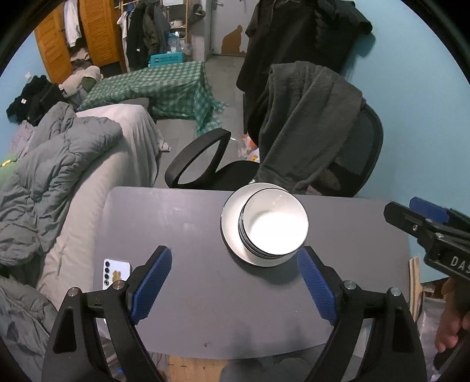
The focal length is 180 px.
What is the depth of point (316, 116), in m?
0.44
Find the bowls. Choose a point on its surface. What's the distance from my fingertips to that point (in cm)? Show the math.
Where the fingertips would meet: pixel (232, 244), depth ≈ 13.1 cm
Bowls: pixel (274, 224), depth ≈ 28.4 cm
Ahead = object depth − fingertip depth = 28.4 − 13.1 = 15.3 cm
Right of the fingertips ≈ 6.8 cm
Down from the fingertips ≈ 0.9 cm
Distance = √(ahead² + right² + down²) = √(15.3² + 6.8² + 0.9²) = 16.8 cm
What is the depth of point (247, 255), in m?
0.31
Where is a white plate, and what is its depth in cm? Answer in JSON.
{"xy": [231, 217], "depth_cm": 34.1}
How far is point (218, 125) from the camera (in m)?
1.42
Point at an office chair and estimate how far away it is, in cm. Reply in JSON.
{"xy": [361, 141], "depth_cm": 40.9}
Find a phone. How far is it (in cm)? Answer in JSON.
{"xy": [116, 271], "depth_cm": 29.8}
